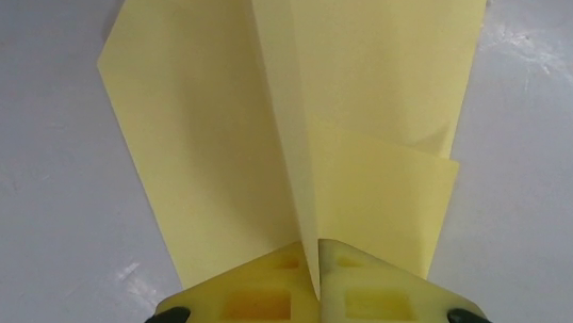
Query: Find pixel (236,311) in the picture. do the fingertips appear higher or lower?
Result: higher
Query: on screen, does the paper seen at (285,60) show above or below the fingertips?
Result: above
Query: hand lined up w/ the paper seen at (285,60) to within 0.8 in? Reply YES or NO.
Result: NO
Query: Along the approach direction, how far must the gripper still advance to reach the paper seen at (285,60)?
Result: about 3.7 cm
